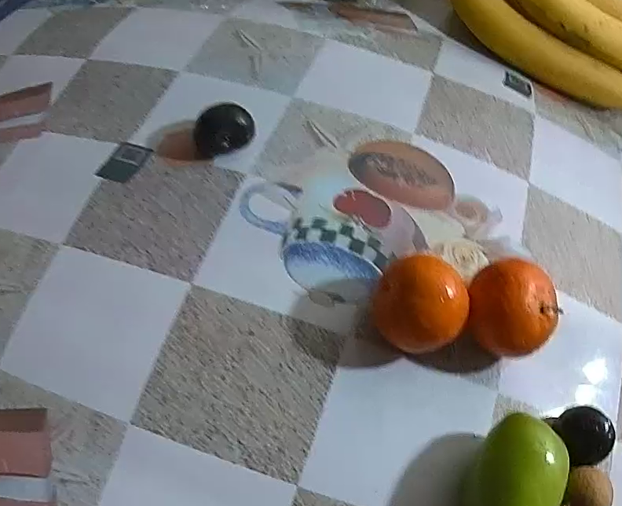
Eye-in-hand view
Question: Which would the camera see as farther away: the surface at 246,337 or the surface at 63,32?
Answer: The surface at 63,32

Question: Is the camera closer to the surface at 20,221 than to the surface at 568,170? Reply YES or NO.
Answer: YES

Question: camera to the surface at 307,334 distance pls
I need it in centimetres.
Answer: 18.7 centimetres

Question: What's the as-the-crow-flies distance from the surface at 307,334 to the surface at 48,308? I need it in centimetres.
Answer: 11.0 centimetres

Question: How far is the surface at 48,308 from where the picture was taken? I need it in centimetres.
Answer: 18.3 centimetres

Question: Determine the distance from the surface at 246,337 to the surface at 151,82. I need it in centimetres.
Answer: 16.6 centimetres

